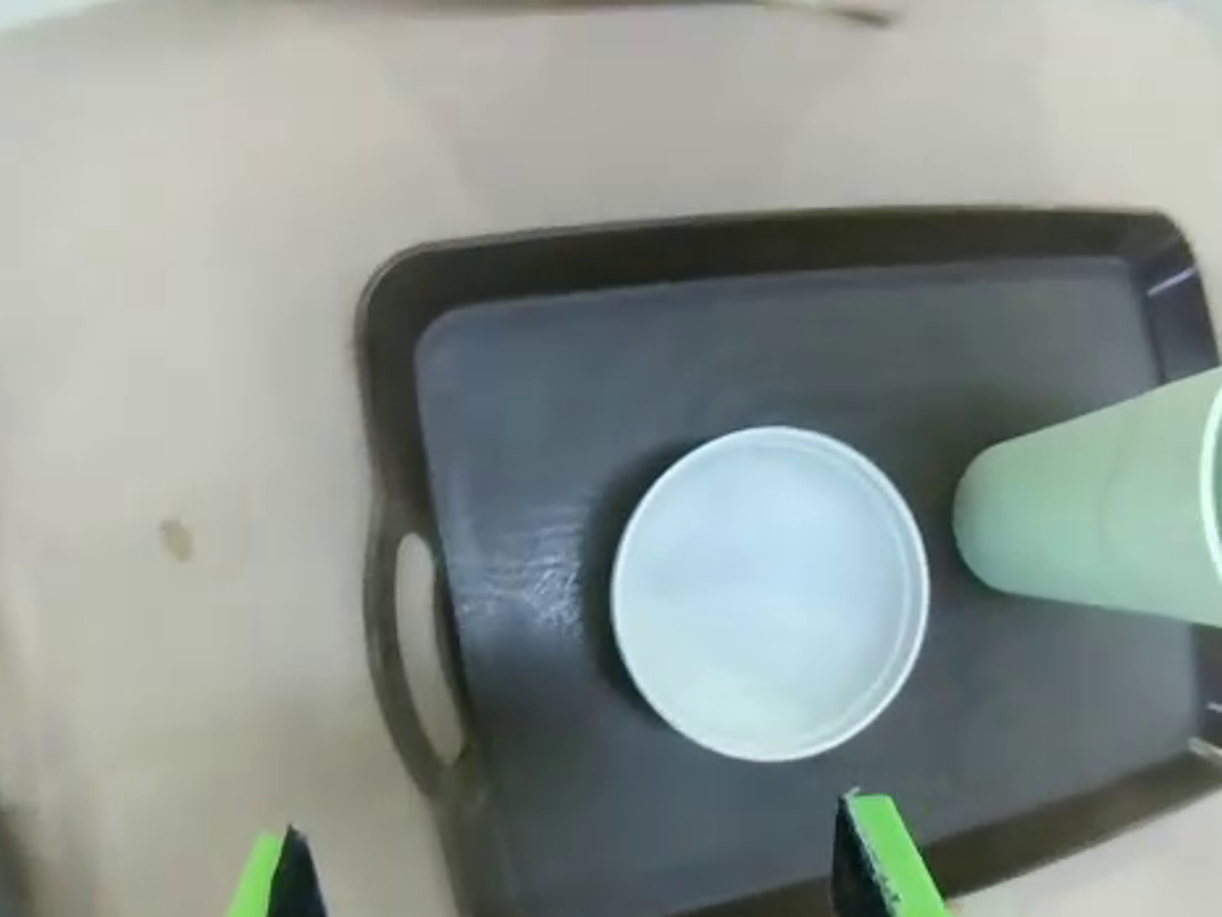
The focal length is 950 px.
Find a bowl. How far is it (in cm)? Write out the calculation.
Location: (773, 592)
Edge pixels: (655, 710), (887, 478)
Apparent span = √((887 - 655)² + (710 - 478)²) = 328 px
Actual span ≈ 11.4 cm
Distance from the camera = focal length × actual span / apparent span = 950 × 11.4 / 328 = 33.0 cm
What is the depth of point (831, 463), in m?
0.329
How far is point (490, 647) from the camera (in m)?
0.351
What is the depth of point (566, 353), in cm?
36.0
